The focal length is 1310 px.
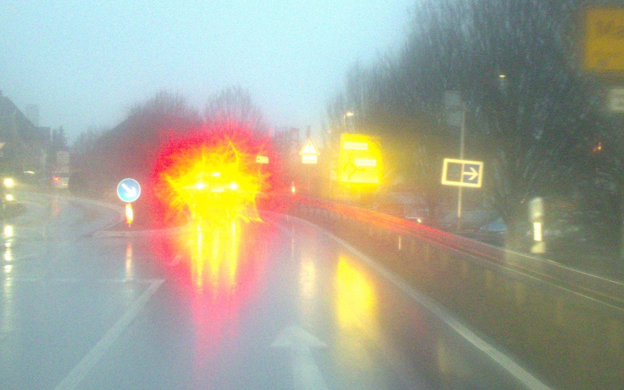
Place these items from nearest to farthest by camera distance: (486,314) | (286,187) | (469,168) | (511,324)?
1. (511,324)
2. (486,314)
3. (469,168)
4. (286,187)

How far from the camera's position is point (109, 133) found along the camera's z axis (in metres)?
33.2

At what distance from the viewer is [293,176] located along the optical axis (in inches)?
2108

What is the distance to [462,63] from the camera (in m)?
31.3

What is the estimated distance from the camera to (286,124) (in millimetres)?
53545

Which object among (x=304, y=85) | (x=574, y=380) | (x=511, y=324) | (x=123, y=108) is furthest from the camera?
(x=304, y=85)

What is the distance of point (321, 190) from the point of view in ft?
153

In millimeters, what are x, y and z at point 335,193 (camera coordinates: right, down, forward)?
(939, -51, 53516)

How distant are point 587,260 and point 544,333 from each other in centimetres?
84

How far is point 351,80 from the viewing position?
152ft

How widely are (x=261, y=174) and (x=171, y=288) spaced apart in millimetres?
31074

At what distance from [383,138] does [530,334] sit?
110ft

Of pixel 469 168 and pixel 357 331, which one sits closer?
pixel 469 168

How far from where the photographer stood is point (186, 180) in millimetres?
33400

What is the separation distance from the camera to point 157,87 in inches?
1305

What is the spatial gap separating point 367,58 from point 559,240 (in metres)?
33.8

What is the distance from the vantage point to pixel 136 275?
33.3 meters

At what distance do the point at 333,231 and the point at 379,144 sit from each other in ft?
11.4

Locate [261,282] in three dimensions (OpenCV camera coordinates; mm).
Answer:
(-2476, 4256, 64164)

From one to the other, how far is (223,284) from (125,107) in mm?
5107

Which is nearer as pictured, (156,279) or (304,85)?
(156,279)

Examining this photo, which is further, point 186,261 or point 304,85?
point 304,85

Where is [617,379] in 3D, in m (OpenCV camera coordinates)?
(2.37, 1.42, 10.19)
